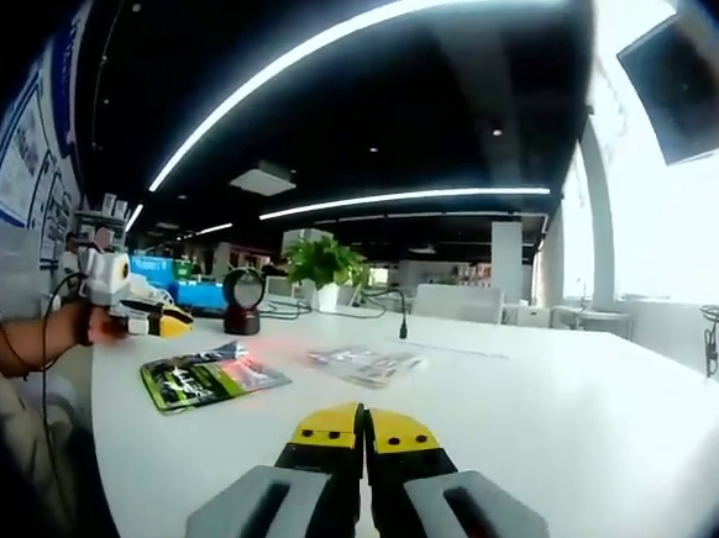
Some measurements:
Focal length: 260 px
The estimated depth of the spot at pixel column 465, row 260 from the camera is 473.9 centimetres.
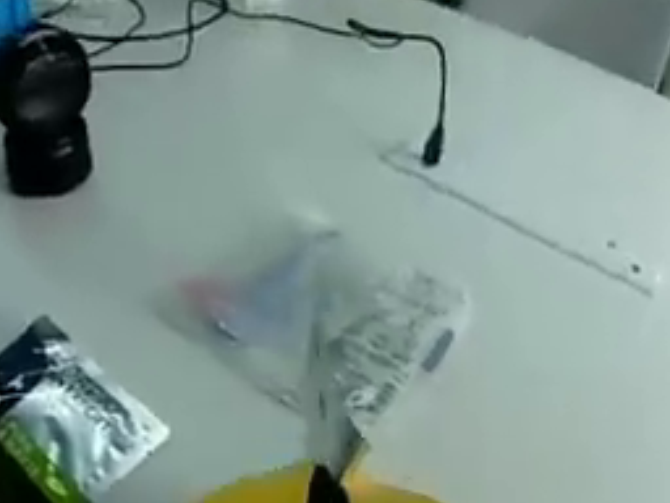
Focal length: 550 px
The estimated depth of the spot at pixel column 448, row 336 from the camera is 36.0 centimetres.
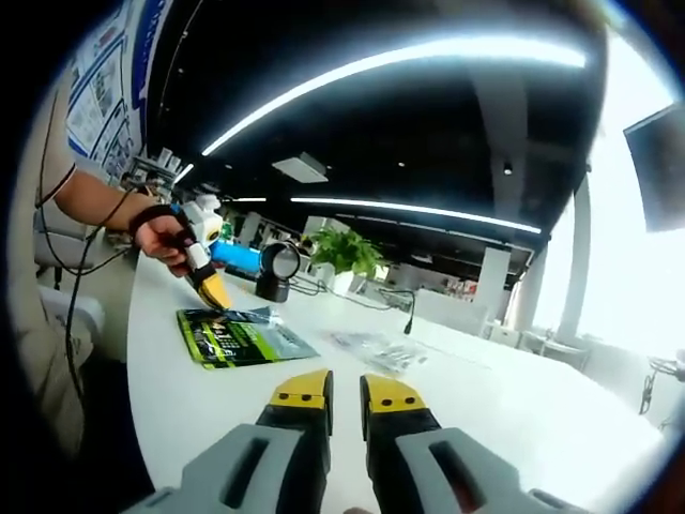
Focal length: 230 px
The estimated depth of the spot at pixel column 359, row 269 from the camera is 103.6 centimetres.
